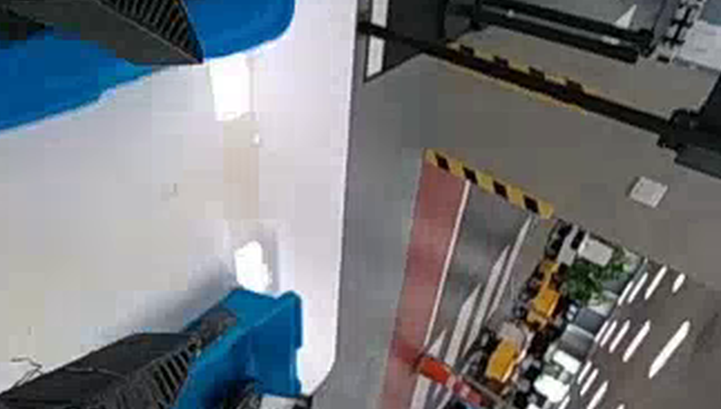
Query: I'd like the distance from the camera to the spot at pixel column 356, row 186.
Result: about 237.8 cm
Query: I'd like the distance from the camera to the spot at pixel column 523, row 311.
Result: about 931.3 cm
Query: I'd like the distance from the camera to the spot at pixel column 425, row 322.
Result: about 475.0 cm
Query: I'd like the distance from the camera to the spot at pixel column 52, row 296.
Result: about 39.7 cm
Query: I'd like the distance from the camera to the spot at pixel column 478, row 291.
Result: about 632.8 cm
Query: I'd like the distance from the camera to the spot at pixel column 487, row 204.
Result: about 471.0 cm
